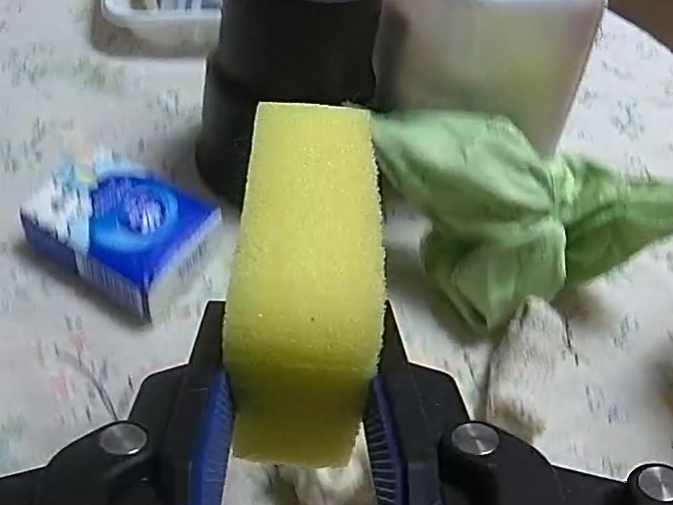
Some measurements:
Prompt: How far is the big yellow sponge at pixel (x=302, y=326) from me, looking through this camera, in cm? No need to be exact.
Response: The camera is 9 centimetres from the big yellow sponge at pixel (x=302, y=326).

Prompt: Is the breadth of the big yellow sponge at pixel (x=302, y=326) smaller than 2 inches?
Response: Yes.

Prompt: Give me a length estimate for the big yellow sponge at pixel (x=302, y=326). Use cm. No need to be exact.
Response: I'd guess 7 centimetres.

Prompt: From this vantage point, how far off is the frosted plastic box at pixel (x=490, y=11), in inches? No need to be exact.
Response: That's 10 inches.

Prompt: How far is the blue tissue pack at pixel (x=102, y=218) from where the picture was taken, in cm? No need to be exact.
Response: Maybe 25 centimetres.

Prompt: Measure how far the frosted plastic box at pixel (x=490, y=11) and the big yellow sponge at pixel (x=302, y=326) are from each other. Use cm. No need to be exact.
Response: roughly 20 centimetres

